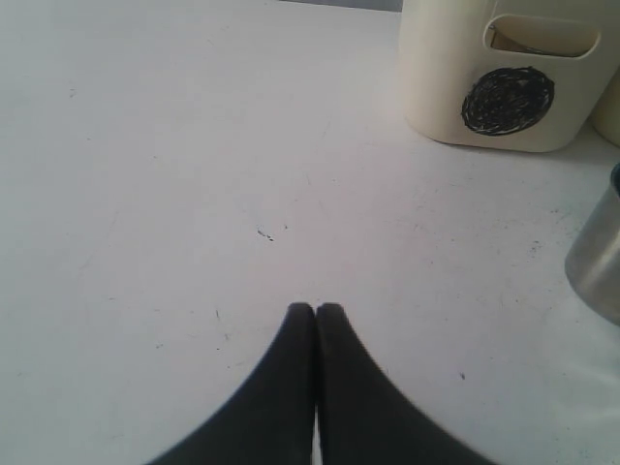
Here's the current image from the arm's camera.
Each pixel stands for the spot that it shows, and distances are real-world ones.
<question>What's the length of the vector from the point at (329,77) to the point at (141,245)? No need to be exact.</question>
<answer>22 cm.</answer>
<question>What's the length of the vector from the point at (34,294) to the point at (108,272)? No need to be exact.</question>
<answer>3 cm.</answer>
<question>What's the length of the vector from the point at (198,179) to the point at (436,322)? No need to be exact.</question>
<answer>15 cm.</answer>
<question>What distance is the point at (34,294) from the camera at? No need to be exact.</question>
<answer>21 cm.</answer>
